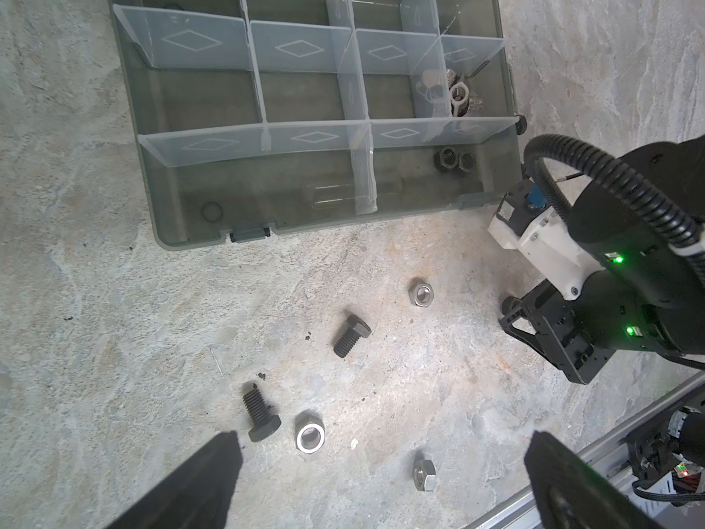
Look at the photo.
**Question:** In a top-to-bottom list of what's in the photo, would the silver nut seen at 424,470 be placed after the black screw seen at 357,330?
**Answer:** yes

**Question:** If I widen the canvas only on the side where the silver nut seen at 424,470 lies relative to the gripper, do I extend the left or right edge?
**Answer:** right

**Question:** After mirroring the image left-to-right, which would appear higher, the black screw seen at 357,330 or the silver nut seen at 424,470?
**Answer:** the black screw

